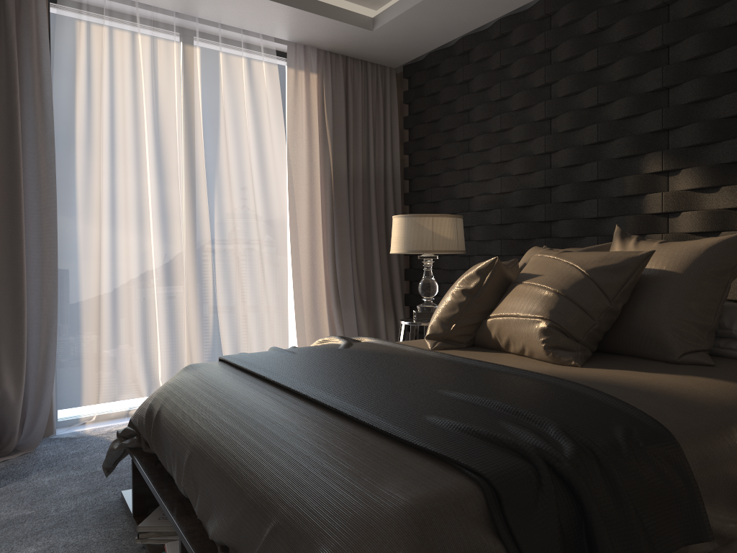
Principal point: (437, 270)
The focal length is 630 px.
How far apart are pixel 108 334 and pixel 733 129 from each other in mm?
3513

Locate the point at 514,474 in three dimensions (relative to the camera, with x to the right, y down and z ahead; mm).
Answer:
(147, 393, 1218)

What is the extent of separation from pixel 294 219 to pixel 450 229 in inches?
53.1

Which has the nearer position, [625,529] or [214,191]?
[625,529]

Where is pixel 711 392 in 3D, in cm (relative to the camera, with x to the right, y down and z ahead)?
(78, 35, 182)

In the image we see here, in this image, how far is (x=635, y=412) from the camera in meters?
1.55

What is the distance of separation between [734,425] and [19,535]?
242cm

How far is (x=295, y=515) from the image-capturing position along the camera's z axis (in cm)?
124

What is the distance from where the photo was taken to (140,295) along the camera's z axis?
12.4 ft

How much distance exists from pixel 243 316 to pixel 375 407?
2.90 m

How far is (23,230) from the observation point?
10.7 feet

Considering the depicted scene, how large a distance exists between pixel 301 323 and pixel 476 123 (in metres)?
1.87

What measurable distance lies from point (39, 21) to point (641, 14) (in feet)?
10.4

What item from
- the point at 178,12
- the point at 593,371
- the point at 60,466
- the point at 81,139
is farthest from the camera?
the point at 178,12

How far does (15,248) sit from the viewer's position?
324cm

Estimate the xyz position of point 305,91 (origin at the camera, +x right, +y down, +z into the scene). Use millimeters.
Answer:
(-953, -1289, 4558)

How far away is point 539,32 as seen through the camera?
375cm

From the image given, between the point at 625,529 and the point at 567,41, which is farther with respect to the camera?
the point at 567,41

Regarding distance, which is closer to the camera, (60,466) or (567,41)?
(60,466)

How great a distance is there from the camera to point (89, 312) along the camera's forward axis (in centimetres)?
358

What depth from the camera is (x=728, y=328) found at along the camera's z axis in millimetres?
2291

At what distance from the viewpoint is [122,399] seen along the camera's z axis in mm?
3749

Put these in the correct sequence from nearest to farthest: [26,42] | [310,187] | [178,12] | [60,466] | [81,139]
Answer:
[60,466], [26,42], [81,139], [178,12], [310,187]
